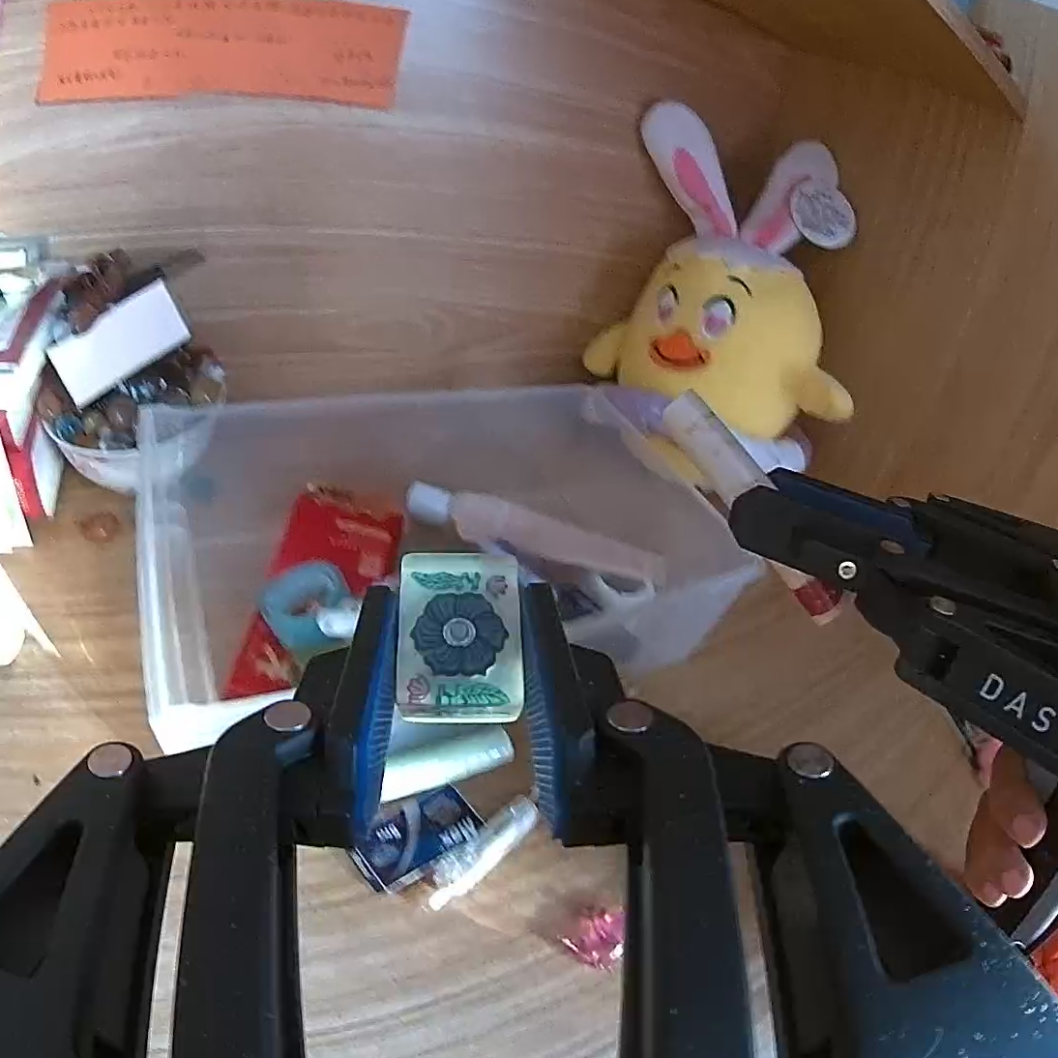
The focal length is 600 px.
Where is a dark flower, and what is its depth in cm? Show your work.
Location: (458, 633)
Edges: (430, 599), (485, 670)
Size in pixels = sqrt((485 - 430)^2 + (670 - 599)^2) = 90 px
True size ≈ 1.9 cm
Depth = focal length * true size / size in pixels = 600 * 1.9 / 90 = 12.7 cm
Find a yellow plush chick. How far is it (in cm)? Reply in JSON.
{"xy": [721, 324], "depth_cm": 35.0}
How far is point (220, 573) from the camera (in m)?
0.277
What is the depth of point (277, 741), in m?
0.072
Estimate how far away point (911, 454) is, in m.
0.330
